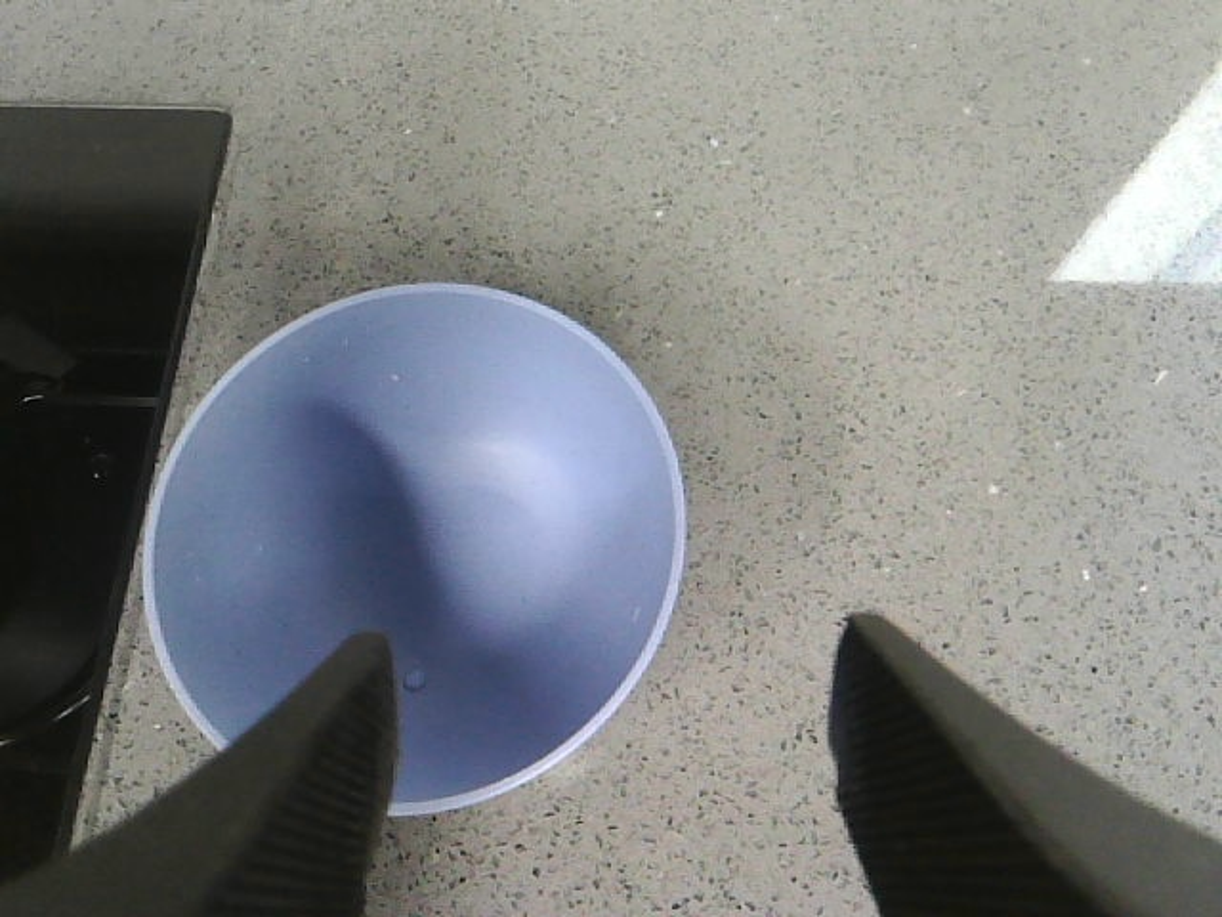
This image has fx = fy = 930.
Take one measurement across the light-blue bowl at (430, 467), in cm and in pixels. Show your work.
Physical size: about 14.7 cm
Edges: (174, 446), (662, 634)
Size in pixels = sqrt((662 - 174)^2 + (634 - 446)^2) = 523 px
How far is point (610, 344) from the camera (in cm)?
35.7
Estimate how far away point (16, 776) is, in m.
0.305
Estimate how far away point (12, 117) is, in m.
0.396
